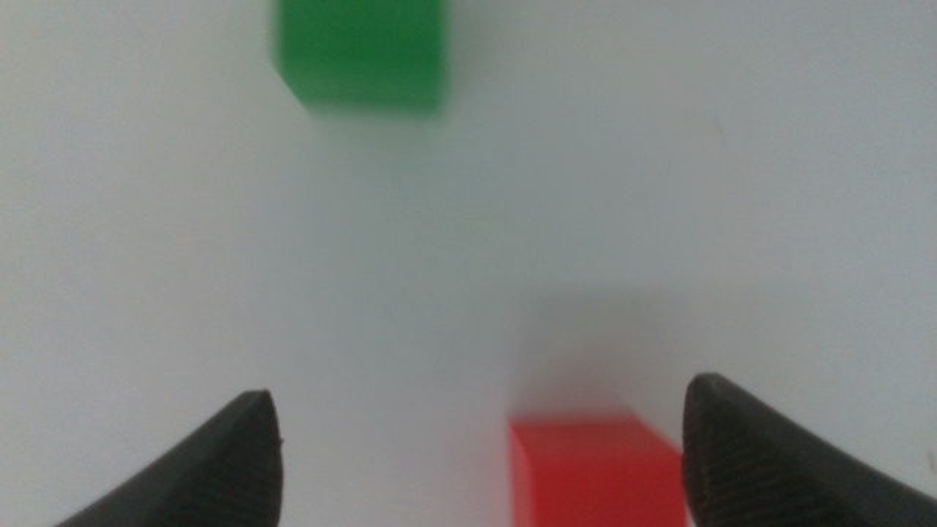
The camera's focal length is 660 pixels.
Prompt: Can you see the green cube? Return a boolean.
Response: true

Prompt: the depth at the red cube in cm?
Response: 17.2 cm

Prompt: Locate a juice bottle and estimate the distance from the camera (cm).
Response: no juice bottle in this image

